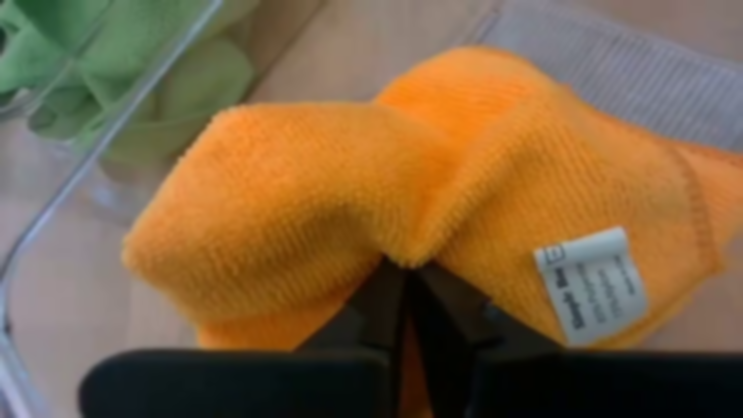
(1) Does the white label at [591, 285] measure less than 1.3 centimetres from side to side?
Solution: no
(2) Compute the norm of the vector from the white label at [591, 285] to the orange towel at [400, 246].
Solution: Approximately 4.9 centimetres.
